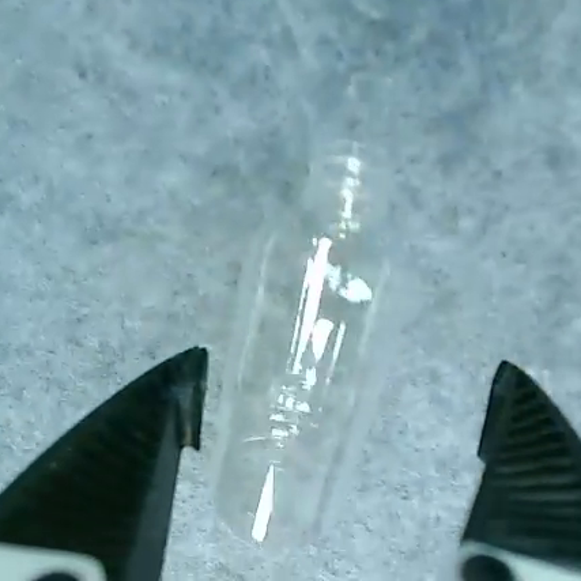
<question>Let's figure out how wide the bottle is.</question>
<answer>1.5 inches.</answer>
<question>How far back from the lens is the bottle?</question>
<answer>7.4 inches.</answer>
